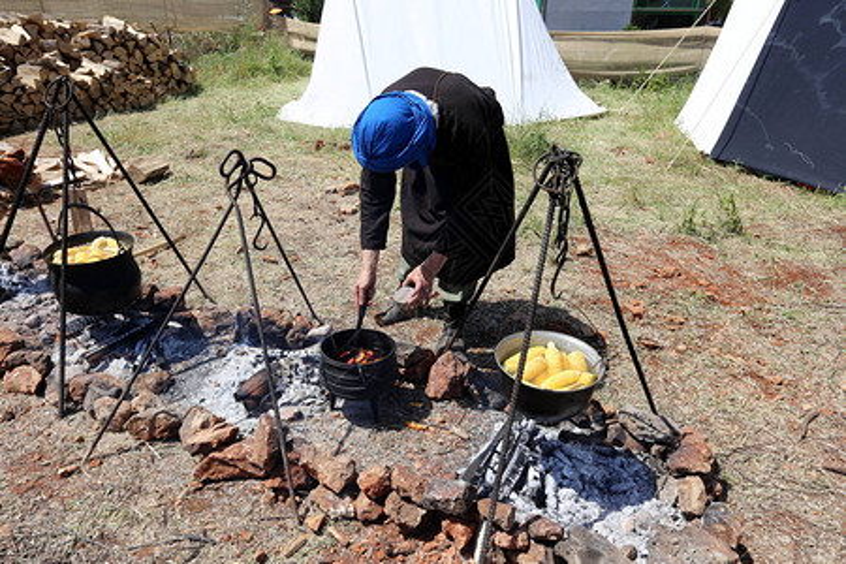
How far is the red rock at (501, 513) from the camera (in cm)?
225.2
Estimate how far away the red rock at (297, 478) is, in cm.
256.8
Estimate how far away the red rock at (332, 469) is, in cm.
250.9
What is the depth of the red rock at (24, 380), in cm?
313.5
